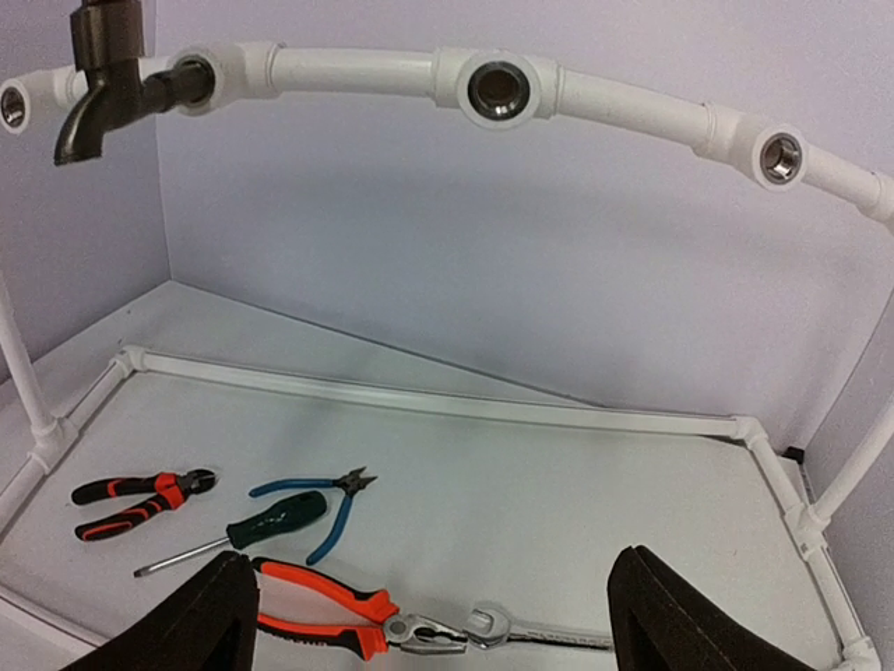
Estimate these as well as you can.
Which direction in the camera image, right or left, would you advise sending the gripper so it ends up nearer the faucet?
A. right
B. left

B. left

If I nudge the faucet horizontally to decrease its separation from the gripper, does it move right or left?
A. left
B. right

B. right

